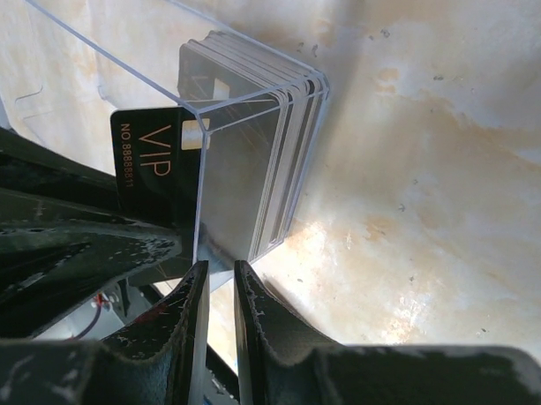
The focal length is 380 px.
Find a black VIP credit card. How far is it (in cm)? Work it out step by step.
Pixel: (157, 167)
Endpoints: (115, 170), (199, 166)
Size in pixels = √((199 - 115)² + (170 - 166)²) = 84 px
Physical size ≈ 2.8 cm
Depth = focal length × physical size / size in pixels = 380 × 2.8 / 84 = 12.7 cm
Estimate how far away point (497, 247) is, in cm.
12.1
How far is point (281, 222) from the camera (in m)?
0.184
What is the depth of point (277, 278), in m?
0.219
